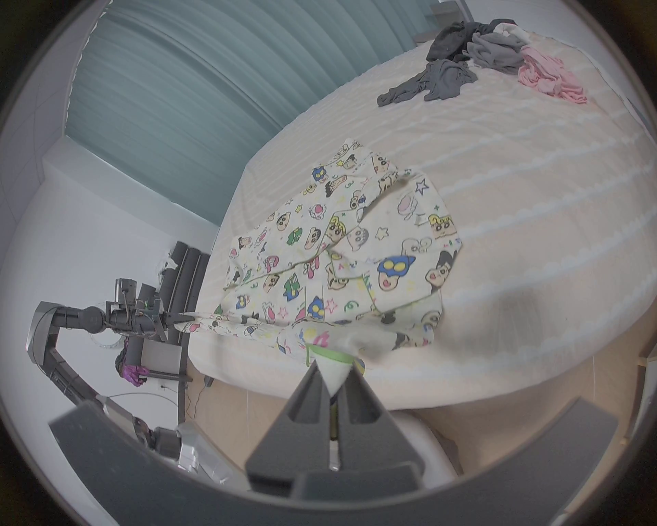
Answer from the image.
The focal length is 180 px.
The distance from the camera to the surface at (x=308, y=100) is 1119 mm.
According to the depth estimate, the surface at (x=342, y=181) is 372 mm from the camera.
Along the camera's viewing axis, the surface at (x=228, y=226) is 815 mm out.
